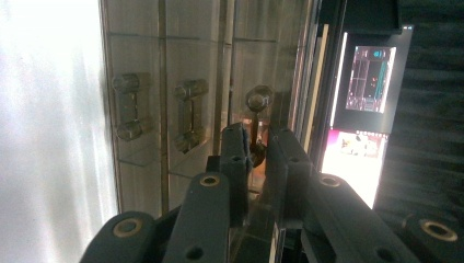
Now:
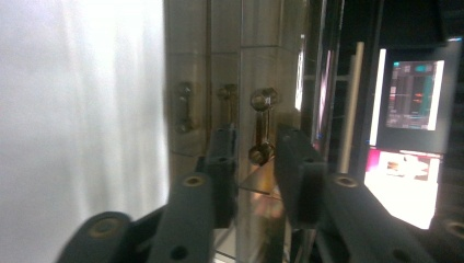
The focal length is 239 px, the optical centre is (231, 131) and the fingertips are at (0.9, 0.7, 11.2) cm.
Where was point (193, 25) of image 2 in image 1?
out of view
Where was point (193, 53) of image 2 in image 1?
[142, 32]
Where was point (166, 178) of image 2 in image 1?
[114, 190]
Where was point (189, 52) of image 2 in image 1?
[137, 31]
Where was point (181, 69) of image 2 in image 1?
[126, 55]
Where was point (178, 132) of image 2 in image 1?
[126, 136]
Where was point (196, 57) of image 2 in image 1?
[146, 40]
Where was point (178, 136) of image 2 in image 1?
[125, 142]
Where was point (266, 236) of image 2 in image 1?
out of view
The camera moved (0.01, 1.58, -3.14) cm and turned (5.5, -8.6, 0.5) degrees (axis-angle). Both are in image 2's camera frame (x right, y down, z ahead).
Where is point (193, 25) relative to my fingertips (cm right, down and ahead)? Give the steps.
Same point in image 1: out of view, so can't triangulate
Depth by eye: about 15.2 cm
Right of the camera = (x - centre x) * depth / focal length = (193 - 231) * 15.2 / 239 = -2.4 cm
Down from the camera = (y - centre y) * depth / focal length = (25 - 131) * 15.2 / 239 = -6.7 cm
From the fingertips = (right, down, depth) - fingertips = (-2.4, -6.7, 15.2) - (0.9, 0.7, 11.2) = (-3.3, -7.4, 4.0) cm
If I closed now, would that point be between the fingertips? no
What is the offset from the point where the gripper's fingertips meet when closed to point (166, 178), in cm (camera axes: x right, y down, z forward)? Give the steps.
Same point in image 1: (114, 190)
Lens distortion: small
Corrected for the turn = (114, 190) rotated by (-5.5, 8.6, -0.5) degrees = (154, 212)
Parallax in y = 212 - 178 = 34 px
Pixels from centre = 212 - 131 = 81 px
Depth = (focal length * move down - pixels from centre * move ahead) / parallax = (239 * 1.58 - 81 * (-3.14)) / 34 = (377.62 - (-254.34)) / 34 = 631.96 / 34 = 18.6 cm
Right of the camera = (x - centre x) * depth / focal length = (166 - 231) * 18.6 / 239 = -5.1 cm
Down from the camera = (y - centre y) * depth / focal length = (178 - 131) * 18.6 / 239 = 3.7 cm
From the fingertips = (right, down, depth) - fingertips = (-5.1, 3.7, 18.6) - (0.9, 0.7, 11.2) = (-6.0, 3.0, 7.4) cm
If I closed now, would that point be between the fingertips? no
